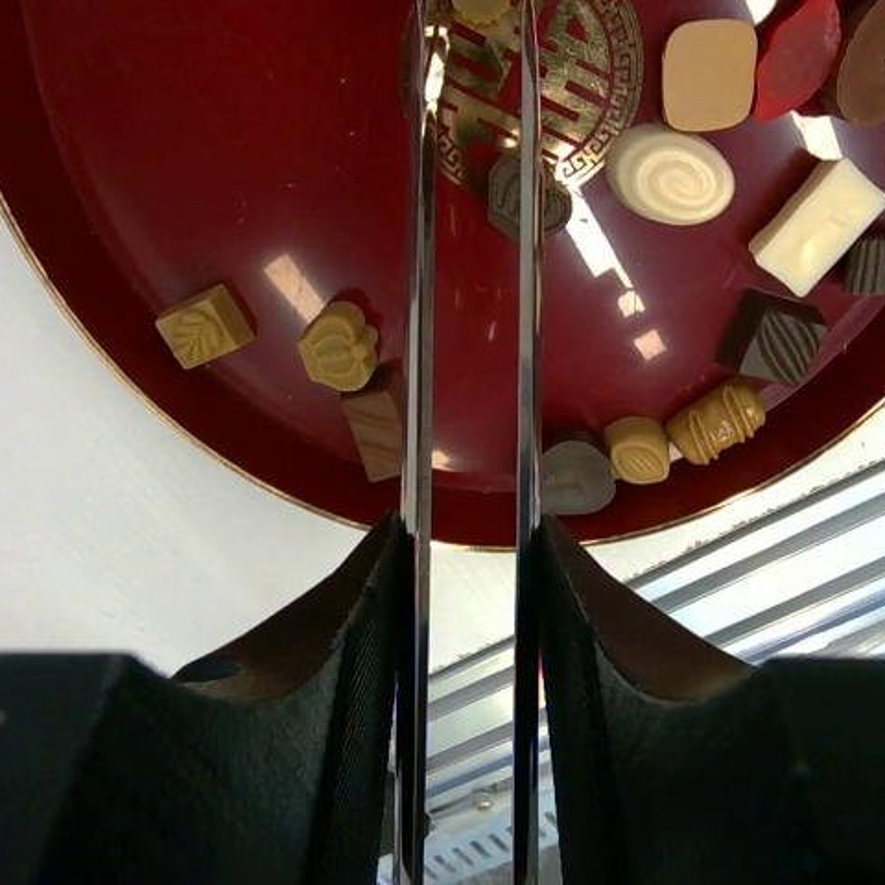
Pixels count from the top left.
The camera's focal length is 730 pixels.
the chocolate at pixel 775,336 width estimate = 1 inch
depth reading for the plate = 9 inches
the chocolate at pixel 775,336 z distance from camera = 9 inches
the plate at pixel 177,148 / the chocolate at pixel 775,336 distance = 8 inches
